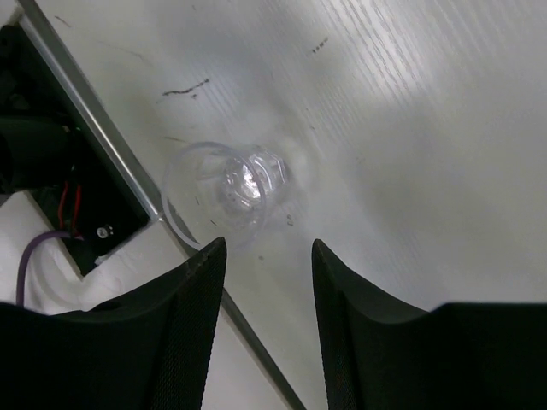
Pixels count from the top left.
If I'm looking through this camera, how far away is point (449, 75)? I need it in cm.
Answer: 19.2 centimeters.
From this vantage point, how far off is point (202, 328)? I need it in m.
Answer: Somewhere near 0.104 meters.
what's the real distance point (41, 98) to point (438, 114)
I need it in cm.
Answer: Approximately 30.6 centimeters.
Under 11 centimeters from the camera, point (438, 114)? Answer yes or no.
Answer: no
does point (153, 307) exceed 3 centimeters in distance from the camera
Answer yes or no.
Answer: yes
